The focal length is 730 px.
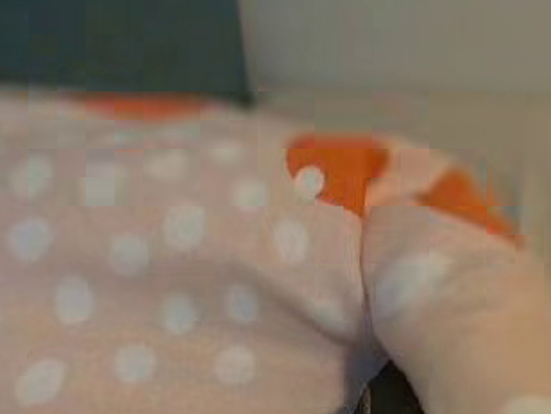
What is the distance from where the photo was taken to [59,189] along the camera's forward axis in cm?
10.7

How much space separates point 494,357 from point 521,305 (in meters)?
0.012

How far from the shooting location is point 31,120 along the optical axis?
0.121 meters

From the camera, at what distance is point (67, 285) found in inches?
3.98

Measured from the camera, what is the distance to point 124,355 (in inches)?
3.83

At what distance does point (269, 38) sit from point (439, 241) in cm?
89.3

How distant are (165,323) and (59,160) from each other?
0.030 m

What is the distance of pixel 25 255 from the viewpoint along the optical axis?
0.102 m

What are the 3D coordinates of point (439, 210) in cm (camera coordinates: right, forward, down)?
(2.4, 10.5, 0.1)

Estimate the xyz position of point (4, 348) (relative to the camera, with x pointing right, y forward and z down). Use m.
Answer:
(-0.034, 0.096, 0.018)

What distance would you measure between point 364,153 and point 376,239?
1.9cm

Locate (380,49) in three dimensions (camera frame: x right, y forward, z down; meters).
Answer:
(0.132, 0.914, -0.194)

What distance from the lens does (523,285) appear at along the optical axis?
88 mm

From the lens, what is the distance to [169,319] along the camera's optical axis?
101 mm

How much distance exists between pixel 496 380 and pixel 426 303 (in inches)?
0.83

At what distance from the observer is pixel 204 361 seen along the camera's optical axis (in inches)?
3.89

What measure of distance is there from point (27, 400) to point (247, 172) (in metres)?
0.044

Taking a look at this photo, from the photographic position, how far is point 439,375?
0.259ft
